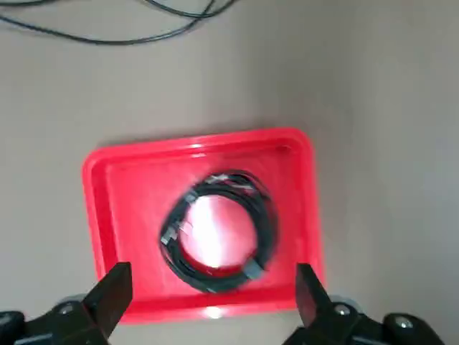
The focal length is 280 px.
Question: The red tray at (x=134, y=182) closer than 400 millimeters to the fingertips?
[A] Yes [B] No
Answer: A

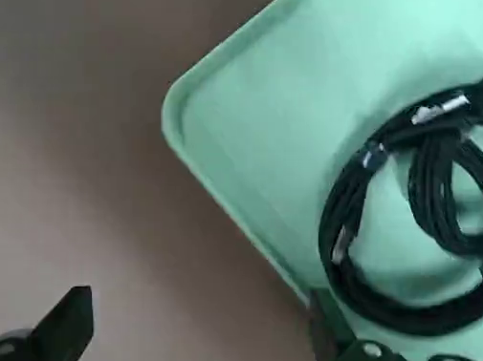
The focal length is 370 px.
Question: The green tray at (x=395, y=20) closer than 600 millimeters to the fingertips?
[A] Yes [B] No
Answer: A

